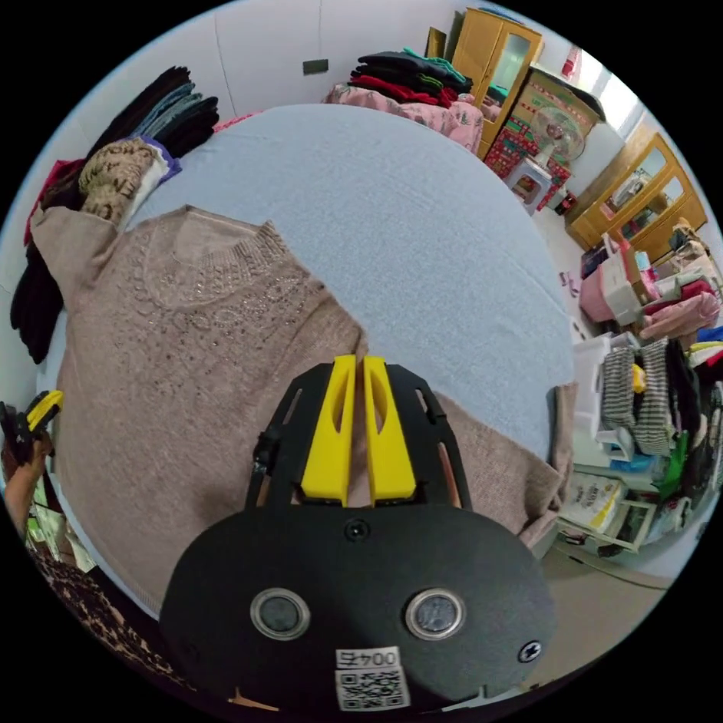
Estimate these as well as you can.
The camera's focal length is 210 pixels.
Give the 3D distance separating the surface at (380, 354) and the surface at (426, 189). 23 centimetres
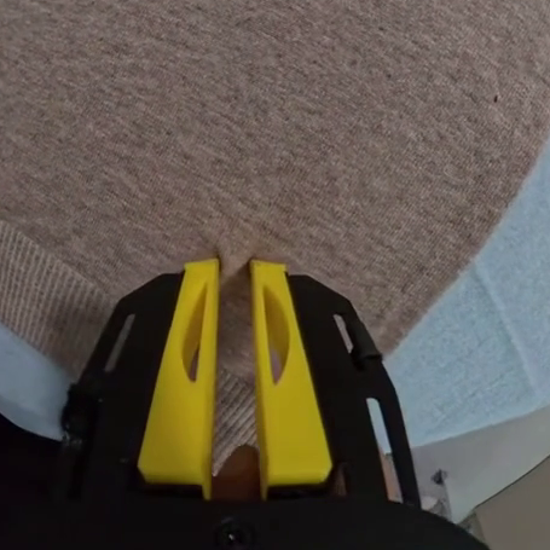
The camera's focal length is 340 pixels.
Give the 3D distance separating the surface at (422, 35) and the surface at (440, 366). 17 centimetres
